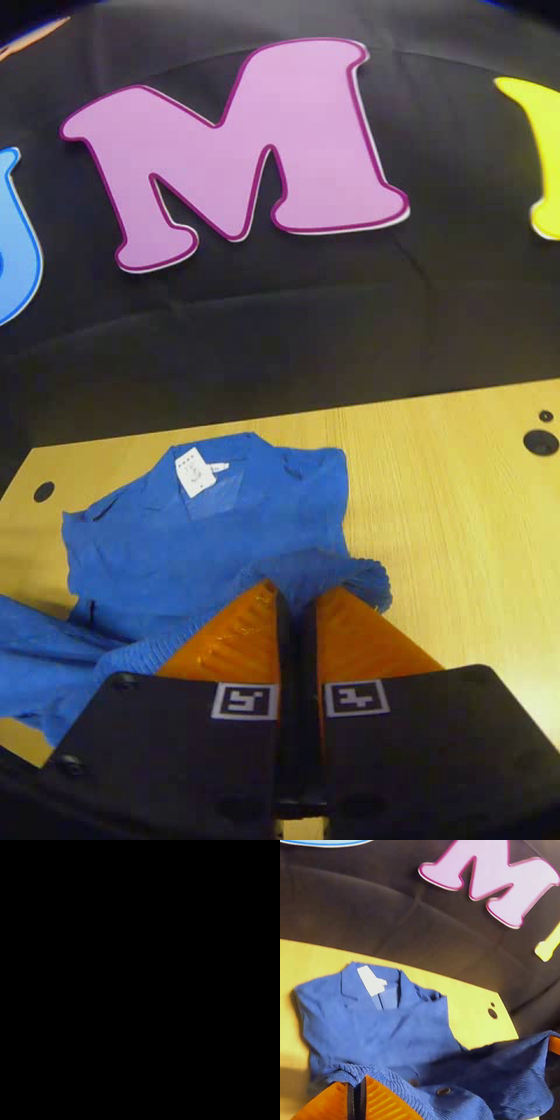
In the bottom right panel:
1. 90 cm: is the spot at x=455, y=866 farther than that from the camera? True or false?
false
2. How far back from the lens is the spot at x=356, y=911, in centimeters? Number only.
49.6
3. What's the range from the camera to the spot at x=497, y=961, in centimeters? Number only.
72.7
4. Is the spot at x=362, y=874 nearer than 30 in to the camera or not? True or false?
true
